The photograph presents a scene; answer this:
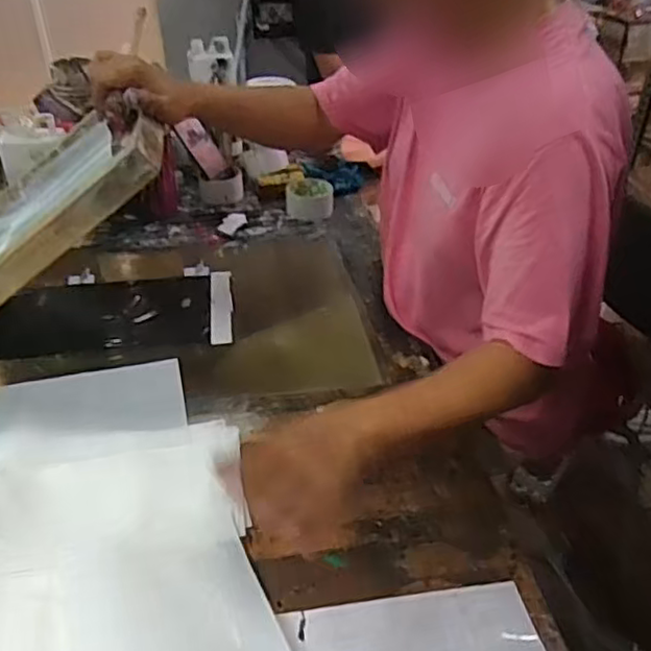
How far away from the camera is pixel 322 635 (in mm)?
601

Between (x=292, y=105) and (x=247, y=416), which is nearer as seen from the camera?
(x=247, y=416)

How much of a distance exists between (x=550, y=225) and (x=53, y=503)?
57.7 centimetres

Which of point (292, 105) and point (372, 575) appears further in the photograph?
point (292, 105)

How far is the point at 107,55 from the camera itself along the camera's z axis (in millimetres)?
839

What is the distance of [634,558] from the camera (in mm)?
1448

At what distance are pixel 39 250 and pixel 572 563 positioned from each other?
1.382 m

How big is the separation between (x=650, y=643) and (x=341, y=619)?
1.121m

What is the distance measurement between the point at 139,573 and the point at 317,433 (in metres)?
0.212

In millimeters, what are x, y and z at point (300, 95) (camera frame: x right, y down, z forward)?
(-36, -341, 1008)

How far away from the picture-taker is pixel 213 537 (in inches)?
26.28

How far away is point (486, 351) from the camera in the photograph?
73.4cm

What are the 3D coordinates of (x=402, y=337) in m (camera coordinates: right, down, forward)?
(0.109, 0.017, 0.968)

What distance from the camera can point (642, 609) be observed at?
1423mm

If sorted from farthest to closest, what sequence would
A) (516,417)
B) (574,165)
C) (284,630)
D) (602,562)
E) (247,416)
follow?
(602,562) > (516,417) > (247,416) > (574,165) > (284,630)

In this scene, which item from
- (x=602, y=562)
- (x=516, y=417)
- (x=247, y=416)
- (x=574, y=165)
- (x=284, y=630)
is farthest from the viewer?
(x=602, y=562)

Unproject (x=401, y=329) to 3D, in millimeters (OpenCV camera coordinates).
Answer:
(109, 5, 980)

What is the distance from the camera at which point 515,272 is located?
0.724 metres

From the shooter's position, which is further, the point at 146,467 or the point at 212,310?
the point at 212,310

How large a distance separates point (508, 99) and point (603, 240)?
0.219 m

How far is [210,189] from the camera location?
130.3 cm

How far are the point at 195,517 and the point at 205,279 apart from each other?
19.43 inches

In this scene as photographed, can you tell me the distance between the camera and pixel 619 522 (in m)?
1.486
